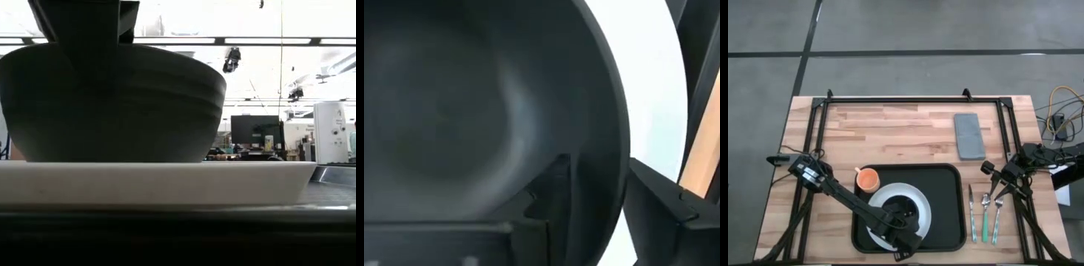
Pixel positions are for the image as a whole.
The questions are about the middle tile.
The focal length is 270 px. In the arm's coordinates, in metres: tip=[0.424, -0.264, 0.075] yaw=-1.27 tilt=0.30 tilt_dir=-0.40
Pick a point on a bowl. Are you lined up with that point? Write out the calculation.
Bowl: at (428, 108)
Where the gripper would land: (596, 166)
Offset right in the image ≈ -0.075 m
Offset up in the image ≈ 0.021 m
Image right, in the arm's axes = (cos(yaw), sin(yaw)) = (cos(-1.27), sin(-1.27)) = (0.296, -0.955)
Image up, in the arm's axes = (-sin(yaw), cos(yaw)) = (0.955, 0.296)
Move = offset right * image right + offset up * image up = -0.075 * (0.296, -0.955) + 0.021 * (0.955, 0.296) = (-0.002, 0.078) m
Target = tip + move = (0.424, -0.264) + (-0.002, 0.078) = (0.422, -0.186) m
Distance to move = sqrt((-0.002)^2 + 0.078^2) = 0.078 m
Lined up (within 0.02 m)? 0.078 >= 0.02, so no
